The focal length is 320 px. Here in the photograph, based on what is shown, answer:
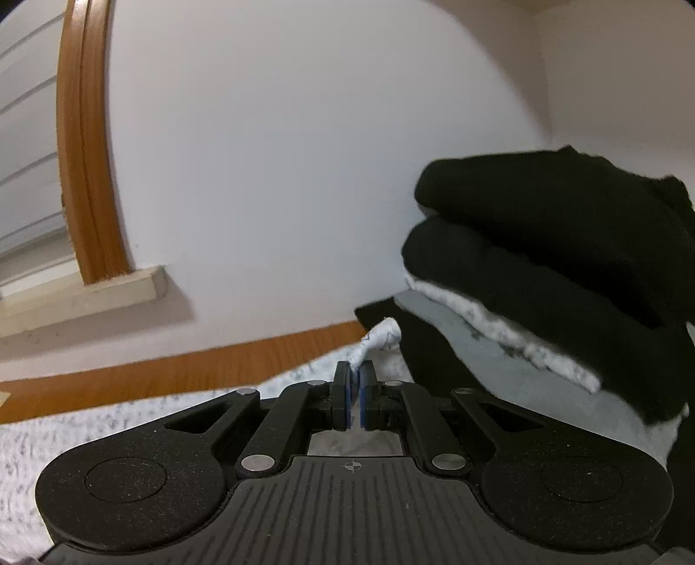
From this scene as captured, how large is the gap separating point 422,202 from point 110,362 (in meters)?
0.44

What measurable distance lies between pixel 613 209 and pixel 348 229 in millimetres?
274

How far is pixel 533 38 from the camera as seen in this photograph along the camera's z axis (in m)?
0.34

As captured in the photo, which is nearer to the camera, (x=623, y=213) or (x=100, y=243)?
(x=623, y=213)

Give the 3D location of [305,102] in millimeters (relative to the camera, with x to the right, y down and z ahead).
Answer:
(-53, -196, 305)

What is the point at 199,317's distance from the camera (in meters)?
0.35

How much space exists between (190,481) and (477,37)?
19.90 inches

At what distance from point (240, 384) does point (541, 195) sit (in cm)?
31.6

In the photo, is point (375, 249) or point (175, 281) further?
point (375, 249)

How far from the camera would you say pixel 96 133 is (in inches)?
9.20

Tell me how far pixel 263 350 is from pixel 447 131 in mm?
343

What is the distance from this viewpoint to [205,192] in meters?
0.31

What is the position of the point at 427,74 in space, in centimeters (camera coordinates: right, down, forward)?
(8.7, -25.8, 32.8)

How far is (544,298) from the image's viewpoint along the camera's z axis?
0.650ft

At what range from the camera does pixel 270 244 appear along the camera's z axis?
13.67 inches

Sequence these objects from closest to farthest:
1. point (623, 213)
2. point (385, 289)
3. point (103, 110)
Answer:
1. point (623, 213)
2. point (103, 110)
3. point (385, 289)

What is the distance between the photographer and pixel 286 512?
0.04 metres

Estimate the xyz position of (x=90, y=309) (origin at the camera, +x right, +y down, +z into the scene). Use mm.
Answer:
(-292, 25, 270)

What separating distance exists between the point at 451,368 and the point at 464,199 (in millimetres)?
152

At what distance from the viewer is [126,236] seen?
0.952 ft

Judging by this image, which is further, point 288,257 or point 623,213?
point 288,257

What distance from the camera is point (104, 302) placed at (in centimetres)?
27.5

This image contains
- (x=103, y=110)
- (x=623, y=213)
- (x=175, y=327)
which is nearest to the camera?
(x=623, y=213)
